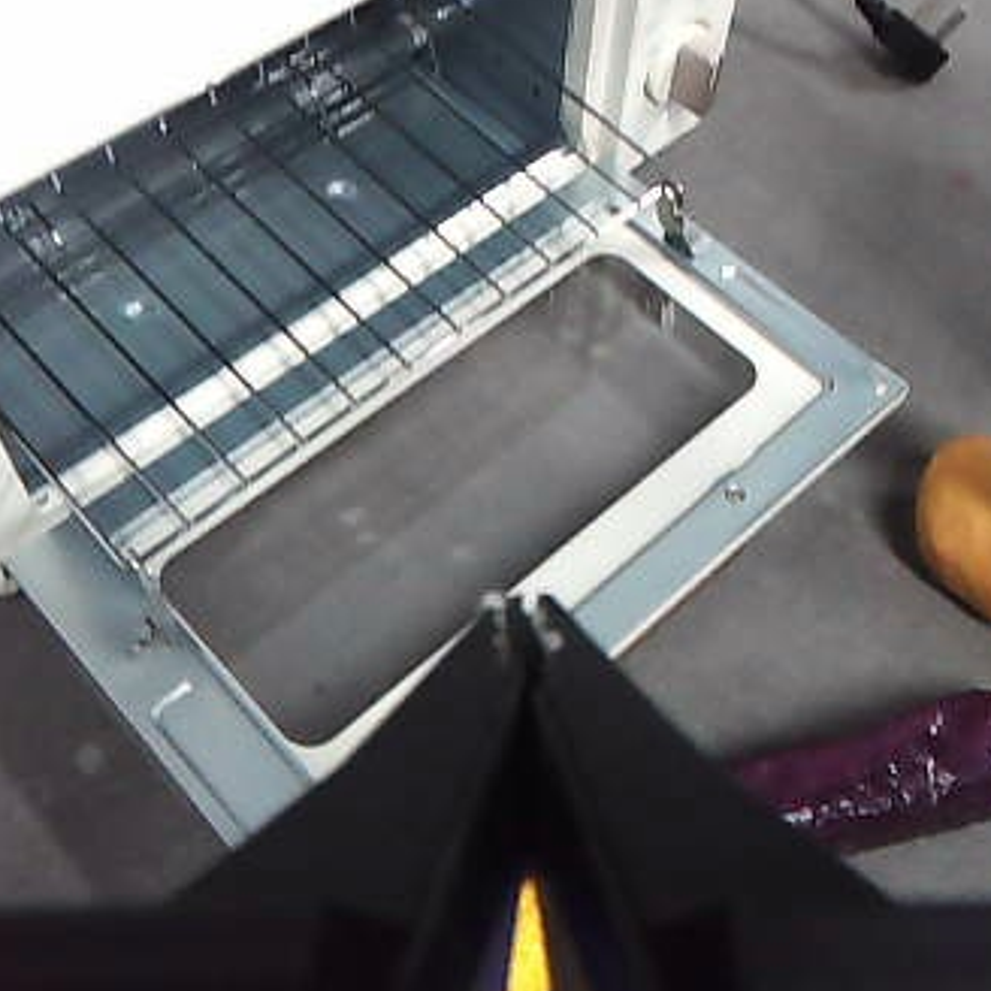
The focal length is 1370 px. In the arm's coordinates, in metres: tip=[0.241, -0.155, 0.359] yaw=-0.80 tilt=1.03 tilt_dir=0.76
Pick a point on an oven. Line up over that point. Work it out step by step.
Oven: pixel (143, 31)
Spot straight below the gripper: below the image
Error right in the image ≈ -0.104 m
Error up in the image ≈ 0.253 m
Image right, in the arm's axes = (cos(yaw), sin(yaw)) = (cos(-0.80), sin(-0.80)) = (0.697, -0.717)
Image up, in the arm's axes = (-sin(yaw), cos(yaw)) = (0.717, 0.697)
Move = error right × image right + error up × image up = -0.104 × (0.697, -0.717) + 0.253 × (0.717, 0.697) = (0.109, 0.251) m
Goal = tip + move = (0.241, -0.155) + (0.109, 0.251) = (0.350, 0.096) m
Distance to move = √(0.109² + 0.251²) = 0.274 m
Lined up before the move (within 0.02 m)? 0.274 ≥ 0.02, so no
